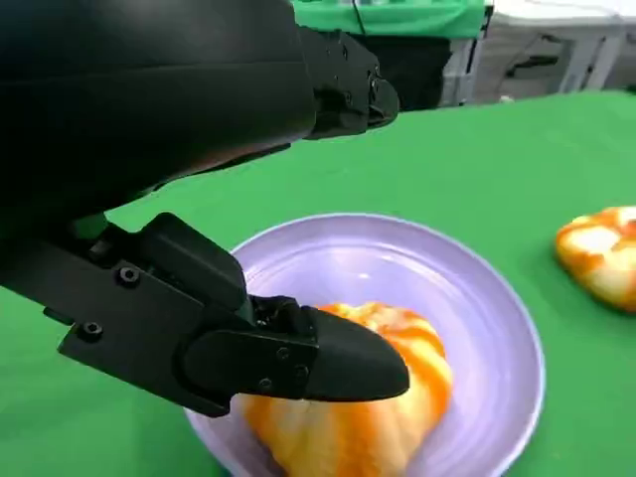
Depth reading at the pale lilac plate near (397, 262)? Roughly is fine. -> Around 0.29m.
Which is closest to the camera between the point at (533, 343) and the point at (439, 175)? -> The point at (533, 343), by the look of it.
Which of the point at (423, 134) and the point at (256, 261) is the camera farther from? -> I think the point at (423, 134).
From this vantage point, how far off is the point at (592, 103)? Roughly is fine. -> The camera is 0.60m from the point at (592, 103).
How far is the point at (252, 242) from where the picture was taken? Roughly is fine. -> Its depth is about 0.29m.
Tell me if the point at (527, 122) is beyond 0.32m from the camera. Yes or no? -> Yes
Can you measure the point at (252, 242) to the pale lilac plate near (397, 262)? Roughly is fine. -> Approximately 0.11m.
